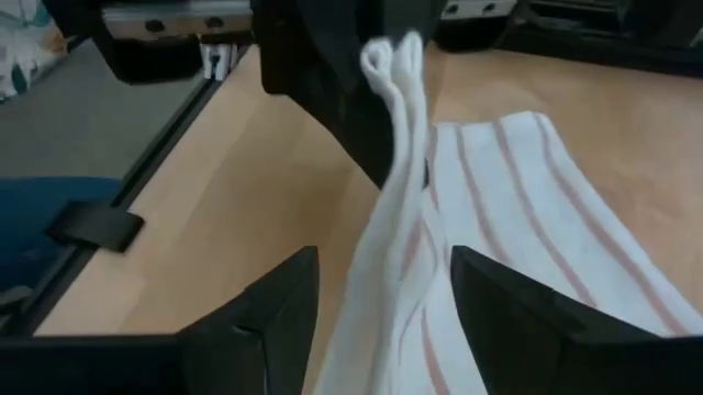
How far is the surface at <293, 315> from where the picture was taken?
It's 77 mm away.
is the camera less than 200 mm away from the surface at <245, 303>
yes
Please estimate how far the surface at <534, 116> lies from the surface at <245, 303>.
My estimate is 279 mm.
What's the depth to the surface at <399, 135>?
110 mm, roughly.
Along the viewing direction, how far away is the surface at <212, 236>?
It's 225 mm away.
